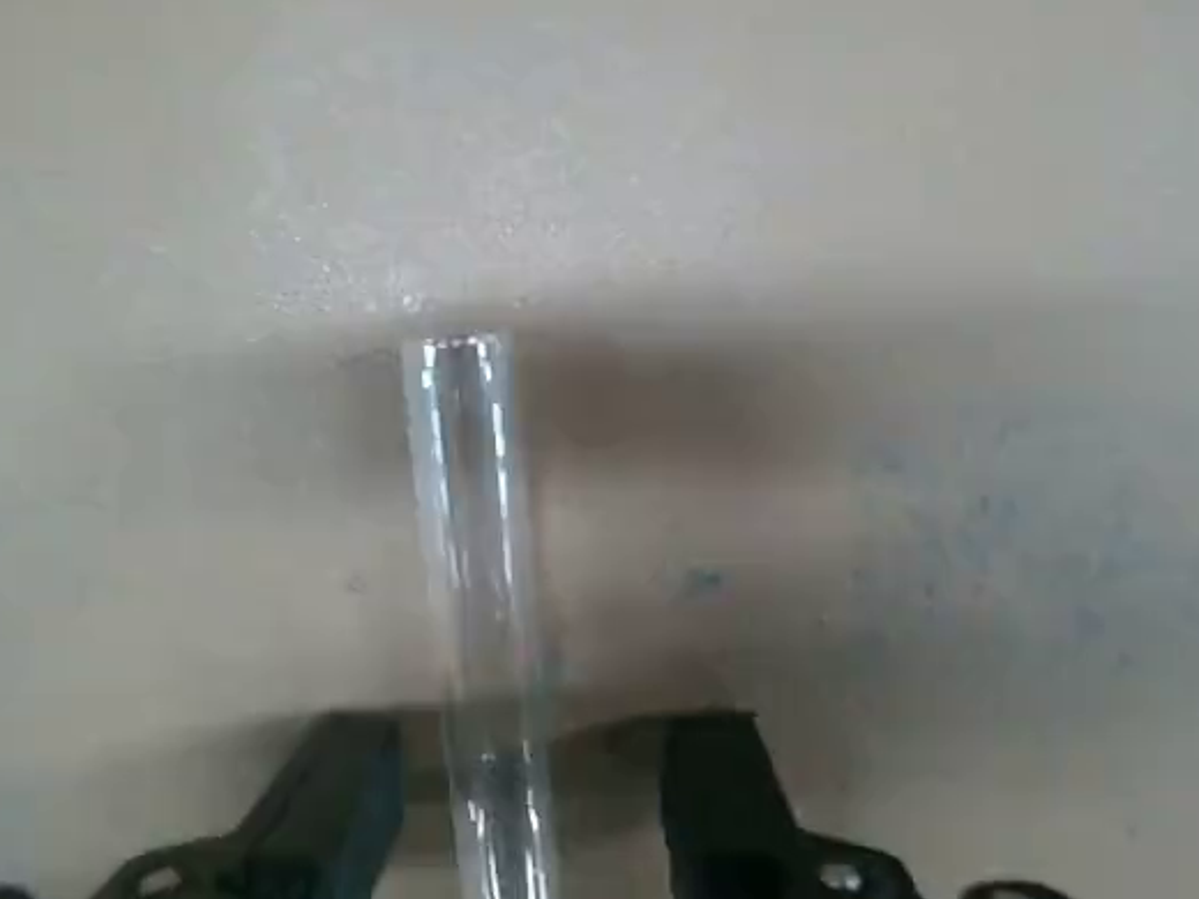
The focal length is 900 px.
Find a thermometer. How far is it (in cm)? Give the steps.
Pixel: (480, 595)
Opposite edges: (449, 679), (540, 669)
Size in pixels = √((540 - 449)² + (679 - 669)²) = 92 px
Real size ≈ 1.7 cm
Depth = focal length × real size / size in pixels = 900 × 1.7 / 92 = 16.6 cm
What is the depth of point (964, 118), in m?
0.146
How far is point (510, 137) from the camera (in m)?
0.146
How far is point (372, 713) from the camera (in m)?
0.161
